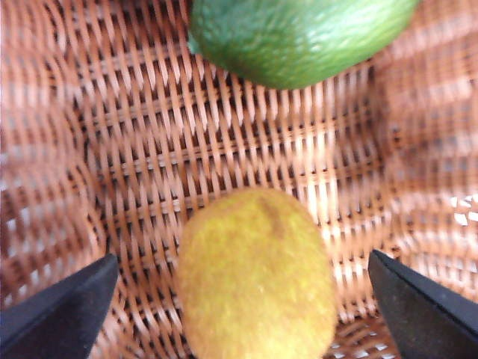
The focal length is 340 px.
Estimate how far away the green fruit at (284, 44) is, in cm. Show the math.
True span ~ 6.6 cm
Edge pixels: (188, 44), (386, 44)
Span in pixels = 386 - 188 = 198 px
Distance from the camera = focal length * true span / span in pixels = 340 * 6.6 / 198 = 11.3 cm
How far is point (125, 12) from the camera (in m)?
0.141
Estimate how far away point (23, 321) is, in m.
0.080
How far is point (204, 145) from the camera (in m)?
0.149
